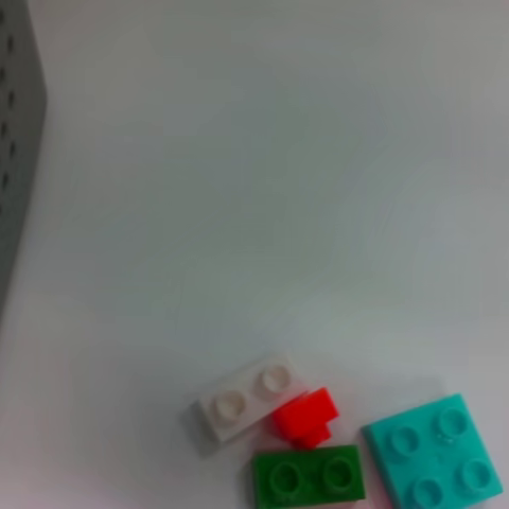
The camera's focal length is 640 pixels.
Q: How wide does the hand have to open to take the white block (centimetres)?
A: Approximately 1.5 cm.
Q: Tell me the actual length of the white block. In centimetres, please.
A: Approximately 3.0 cm.
